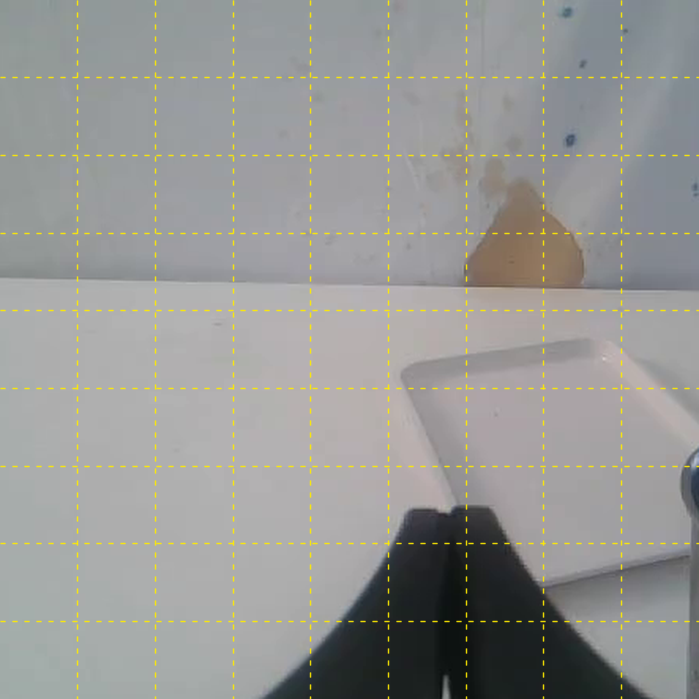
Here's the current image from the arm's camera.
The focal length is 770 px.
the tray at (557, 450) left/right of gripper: Right.
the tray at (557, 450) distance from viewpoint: 512 mm.
